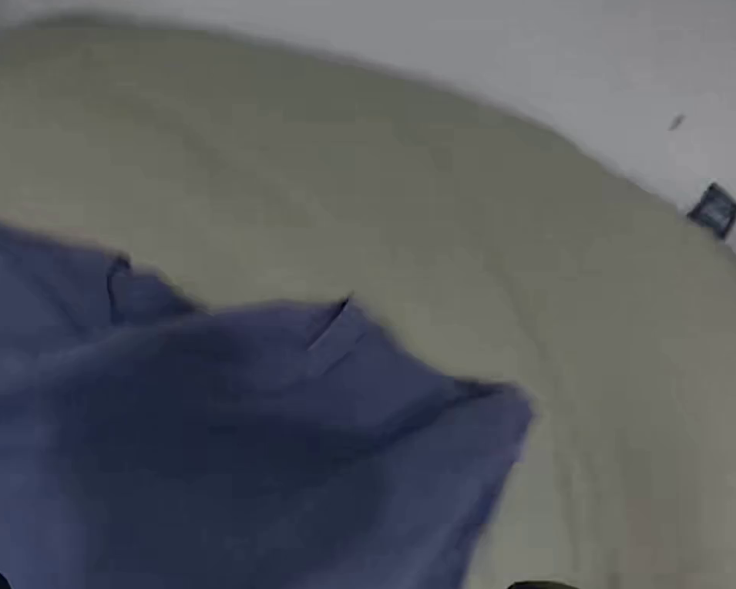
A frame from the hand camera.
- Judging from the image, how far is the surface at (544, 419) from the surface at (252, 237)? I need it in cm.
- 26.4cm.
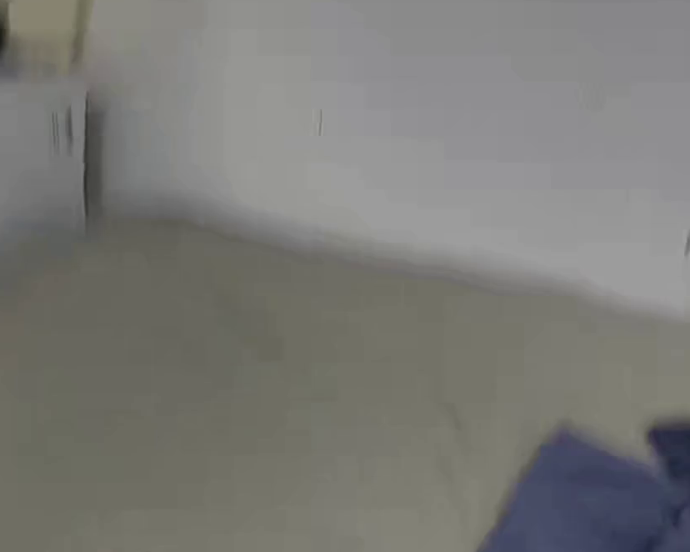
- Judging from the image, how far is the surface at (464, 260) from the surface at (638, 236)? I need it in cm.
- 44.7cm.
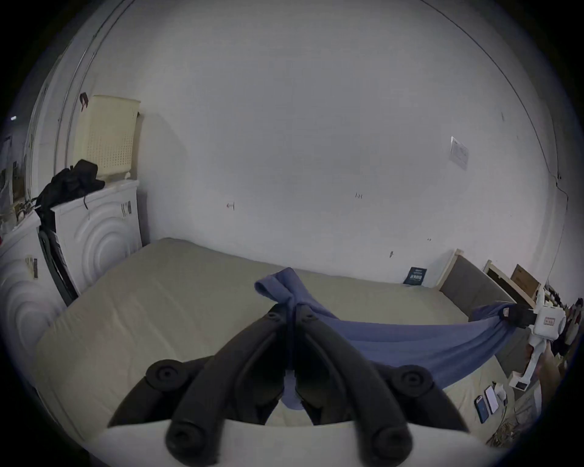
- Judging from the image, how far is the surface at (199, 240) from the surface at (239, 147)? I need it in cm.
- 57.7cm.
